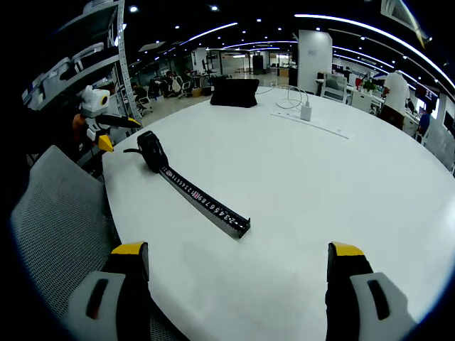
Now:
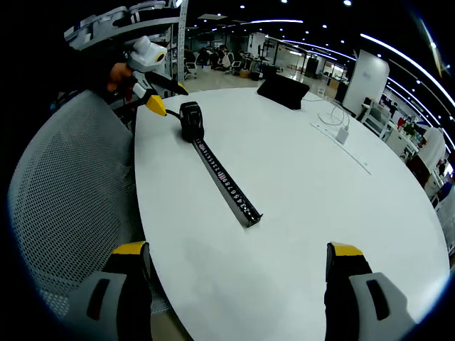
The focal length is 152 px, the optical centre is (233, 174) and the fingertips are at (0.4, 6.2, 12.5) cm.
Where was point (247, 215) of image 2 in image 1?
[234, 225]
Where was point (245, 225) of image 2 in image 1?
[236, 236]
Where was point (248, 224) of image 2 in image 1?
[238, 234]
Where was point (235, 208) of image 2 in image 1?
[219, 222]
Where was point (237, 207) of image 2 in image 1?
[221, 221]
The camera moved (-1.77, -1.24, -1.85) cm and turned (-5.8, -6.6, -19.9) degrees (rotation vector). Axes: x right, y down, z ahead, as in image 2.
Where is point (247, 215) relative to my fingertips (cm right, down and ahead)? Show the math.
Same point in image 1: (234, 225)
Lens distortion: too large to triangulate
Estimated depth ≈ 21.7 cm
Right of the camera ≈ 2.0 cm
Down from the camera ≈ 6.1 cm
From the fingertips = (right, down, depth) - fingertips = (2.0, 6.1, 21.7) - (0.4, 6.2, 12.5) = (1.6, -0.1, 9.2) cm
Between the fingers? no
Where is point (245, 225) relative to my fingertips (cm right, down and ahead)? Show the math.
Same point in image 1: (236, 236)
Lens distortion: too large to triangulate
Estimated depth ≈ 22.1 cm
Right of the camera ≈ 1.9 cm
Down from the camera ≈ 7.7 cm
From the fingertips = (right, down, depth) - fingertips = (1.9, 7.7, 22.1) - (0.4, 6.2, 12.5) = (1.5, 1.5, 9.6) cm
Between the fingers? no
